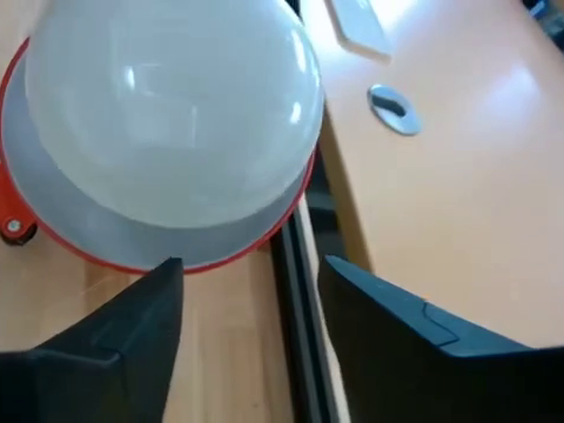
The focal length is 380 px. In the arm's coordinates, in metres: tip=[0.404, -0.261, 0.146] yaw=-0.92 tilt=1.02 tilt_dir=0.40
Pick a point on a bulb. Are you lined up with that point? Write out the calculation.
Bulb: pixel (174, 89)
Spot straight below the gripper: (149, 378)
Error right in the image ≈ -0.034 m, ignoring height (the point only appears right of the landing spot because of the viewpoint)
Error up in the image ≈ 0.047 m
Image right, in the arm's axes = (cos(yaw), sin(yaw)) = (cos(-0.92), sin(-0.92)) = (0.606, -0.796)
Image up, in the arm's axes = (-sin(yaw), cos(yaw)) = (0.796, 0.606)
Move = error right × image right + error up × image up = -0.034 × (0.606, -0.796) + 0.047 × (0.796, 0.606) = (0.017, 0.056) m
Goal = tip + move = (0.404, -0.261) + (0.017, 0.056) = (0.421, -0.205) m
Length of the move = √(0.017² + 0.056²) = 0.059 m
Lined up (within 0.02 m)? 0.059 ≥ 0.02, so no
